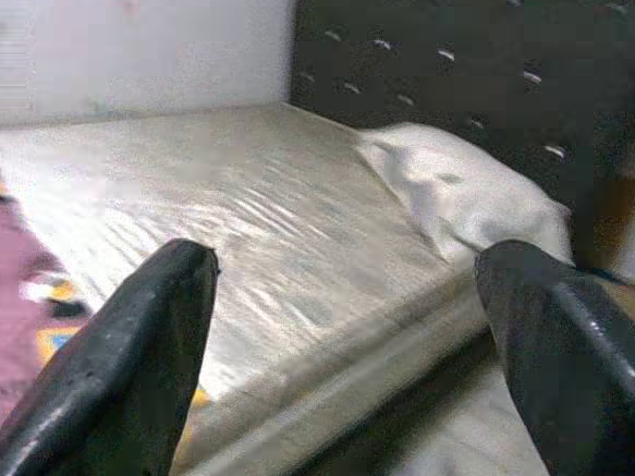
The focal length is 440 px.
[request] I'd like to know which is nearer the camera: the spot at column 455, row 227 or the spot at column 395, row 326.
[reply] The spot at column 395, row 326 is the nearer one.
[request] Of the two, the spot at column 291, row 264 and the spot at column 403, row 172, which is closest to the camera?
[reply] Going with the spot at column 291, row 264.
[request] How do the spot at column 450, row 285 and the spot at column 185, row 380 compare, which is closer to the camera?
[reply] The spot at column 185, row 380.
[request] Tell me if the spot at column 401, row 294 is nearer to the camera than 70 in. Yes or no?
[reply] Yes
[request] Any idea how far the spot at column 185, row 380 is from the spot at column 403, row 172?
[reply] Around 43.4 in, point to point.
